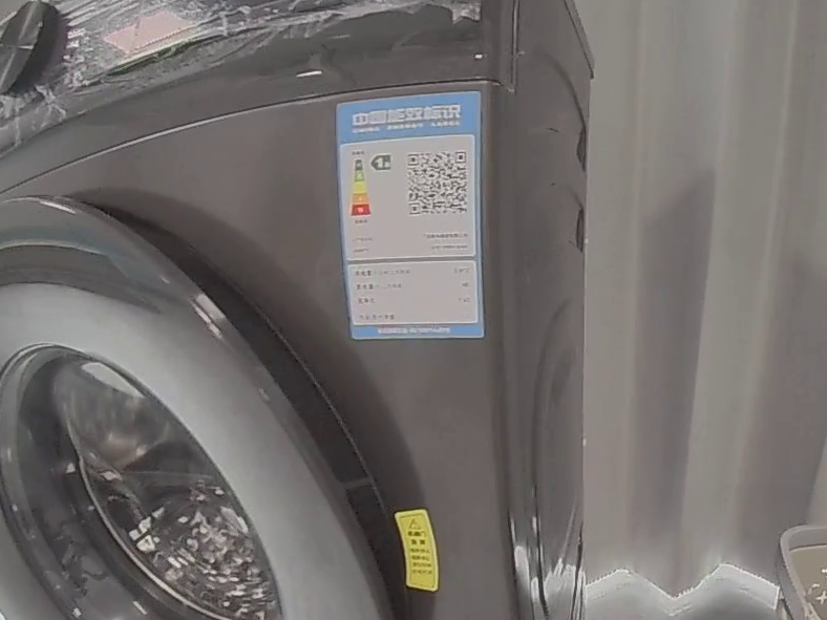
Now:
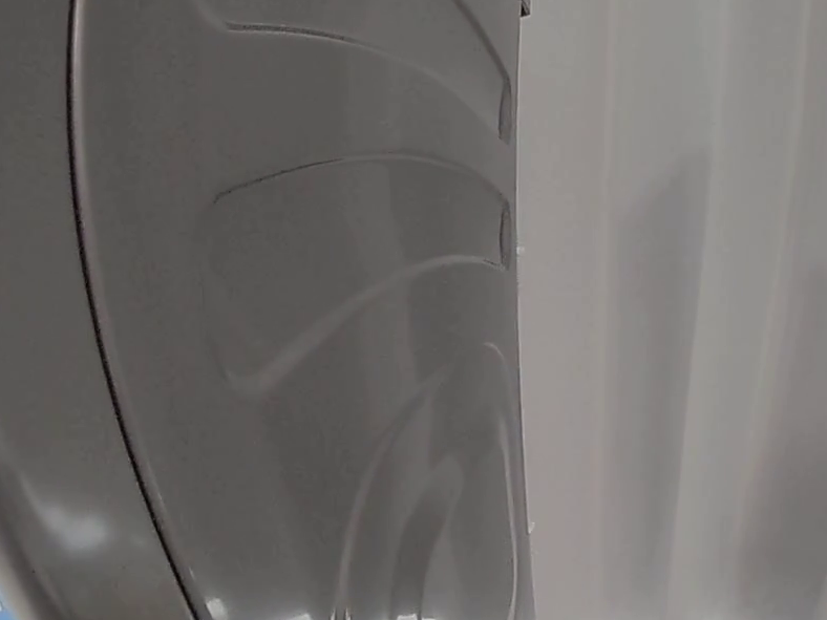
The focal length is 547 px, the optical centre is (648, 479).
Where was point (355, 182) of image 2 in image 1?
[550, 197]
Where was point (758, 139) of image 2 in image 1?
[752, 162]
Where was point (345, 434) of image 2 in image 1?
[544, 315]
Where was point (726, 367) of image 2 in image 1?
[728, 334]
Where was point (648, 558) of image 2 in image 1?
[665, 489]
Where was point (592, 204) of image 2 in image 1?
[627, 209]
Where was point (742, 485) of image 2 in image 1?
[741, 432]
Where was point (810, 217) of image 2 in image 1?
[792, 220]
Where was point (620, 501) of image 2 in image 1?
[644, 443]
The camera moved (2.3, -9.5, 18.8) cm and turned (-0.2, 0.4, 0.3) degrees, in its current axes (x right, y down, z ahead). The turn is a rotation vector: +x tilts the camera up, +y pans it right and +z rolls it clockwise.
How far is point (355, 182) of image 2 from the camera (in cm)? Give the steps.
Same point in image 1: (550, 197)
Lens distortion: too large to triangulate
Estimated depth ≈ 14.5 cm
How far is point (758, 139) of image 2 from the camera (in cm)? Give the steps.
Same point in image 1: (752, 162)
Lens distortion: too large to triangulate
Estimated depth ≈ 51.6 cm
